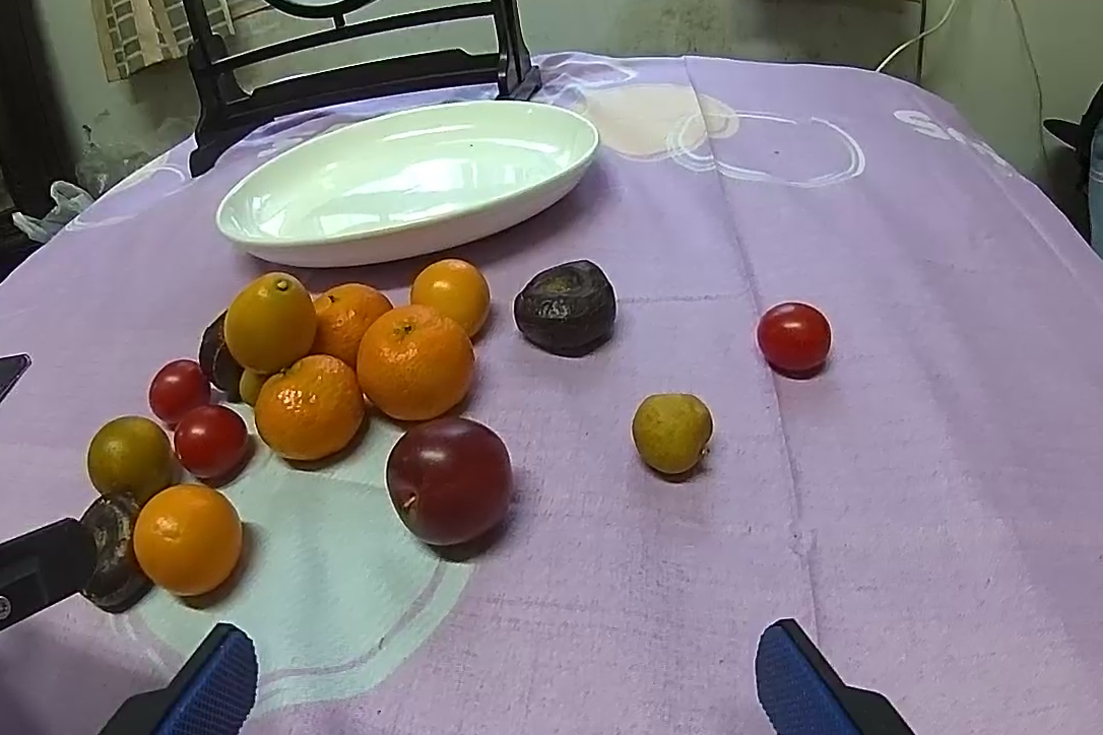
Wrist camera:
Measure the width of the dark fruit at (445,468) from the image. (in inches) Return JSON.

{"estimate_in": 1.5}

So which is further, the white plate at (429,180) or the red tomato at (795,335)? Return JSON.

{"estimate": "white plate"}

Depth estimate for the dark fruit at (445,468), please. (in inches) Return JSON.

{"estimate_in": 7.2}

